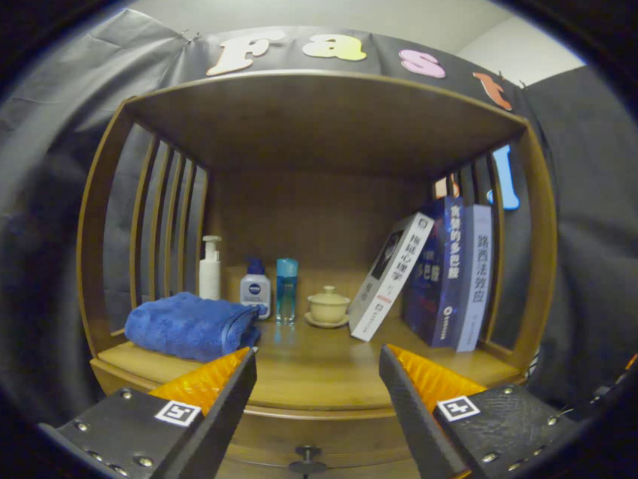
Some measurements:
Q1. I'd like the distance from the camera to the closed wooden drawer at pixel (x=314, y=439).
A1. 15.9 centimeters

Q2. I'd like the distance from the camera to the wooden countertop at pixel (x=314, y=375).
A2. 24.3 centimeters

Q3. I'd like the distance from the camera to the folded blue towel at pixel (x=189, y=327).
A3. 24.1 centimeters

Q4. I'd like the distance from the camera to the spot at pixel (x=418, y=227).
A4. 37.4 centimeters

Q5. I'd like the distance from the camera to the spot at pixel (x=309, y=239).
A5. 54.4 centimeters

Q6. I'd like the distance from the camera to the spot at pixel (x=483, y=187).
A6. 34.5 centimeters

